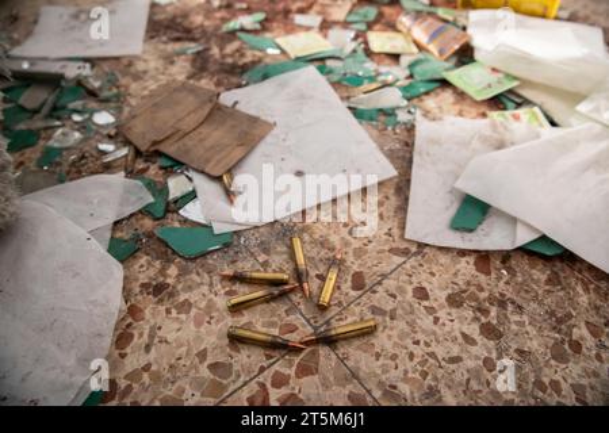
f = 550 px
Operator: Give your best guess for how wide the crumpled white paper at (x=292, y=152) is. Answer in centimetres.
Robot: 17.3cm.
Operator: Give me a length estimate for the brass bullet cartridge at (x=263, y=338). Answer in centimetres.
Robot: 5.8cm.
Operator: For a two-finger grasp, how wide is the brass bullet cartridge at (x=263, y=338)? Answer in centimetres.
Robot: 0.9cm.
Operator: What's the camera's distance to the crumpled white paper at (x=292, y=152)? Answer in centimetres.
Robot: 53.6cm.
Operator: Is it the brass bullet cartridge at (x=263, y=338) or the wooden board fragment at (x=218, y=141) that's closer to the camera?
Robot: The brass bullet cartridge.
